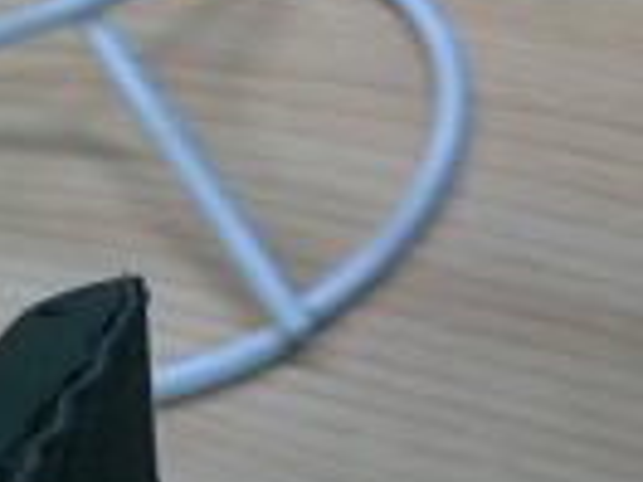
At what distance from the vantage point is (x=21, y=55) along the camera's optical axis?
0.775 feet

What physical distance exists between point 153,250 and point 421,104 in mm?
60

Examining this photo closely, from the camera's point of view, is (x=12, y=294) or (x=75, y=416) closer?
(x=75, y=416)

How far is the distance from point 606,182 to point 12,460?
0.14 m

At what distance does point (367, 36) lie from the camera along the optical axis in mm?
226

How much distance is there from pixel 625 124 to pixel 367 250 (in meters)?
0.06

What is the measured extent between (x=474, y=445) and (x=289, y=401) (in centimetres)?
3.1

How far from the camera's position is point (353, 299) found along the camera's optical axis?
18.2 cm

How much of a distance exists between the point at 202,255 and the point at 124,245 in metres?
0.01

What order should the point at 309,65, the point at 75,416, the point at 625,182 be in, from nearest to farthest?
the point at 75,416
the point at 625,182
the point at 309,65

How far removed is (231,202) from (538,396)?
69mm

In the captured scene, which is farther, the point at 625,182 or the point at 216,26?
the point at 216,26

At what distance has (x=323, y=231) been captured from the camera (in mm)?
193

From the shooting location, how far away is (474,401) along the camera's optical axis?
0.17 m

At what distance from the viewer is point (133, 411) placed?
0.10 meters

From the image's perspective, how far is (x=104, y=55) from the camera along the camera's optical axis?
7.78 inches

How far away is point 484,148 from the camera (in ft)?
0.66

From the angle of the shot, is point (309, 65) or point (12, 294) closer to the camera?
point (12, 294)

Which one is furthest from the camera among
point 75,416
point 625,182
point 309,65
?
point 309,65

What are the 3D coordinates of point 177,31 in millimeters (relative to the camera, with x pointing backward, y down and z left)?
(-235, -46, 31)

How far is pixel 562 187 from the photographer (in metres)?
0.19

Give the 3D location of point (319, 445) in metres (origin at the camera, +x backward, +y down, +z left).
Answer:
(-0.165, 0.032, 0.000)

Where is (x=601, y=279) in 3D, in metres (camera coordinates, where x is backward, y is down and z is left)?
(-0.178, 0.007, -0.048)
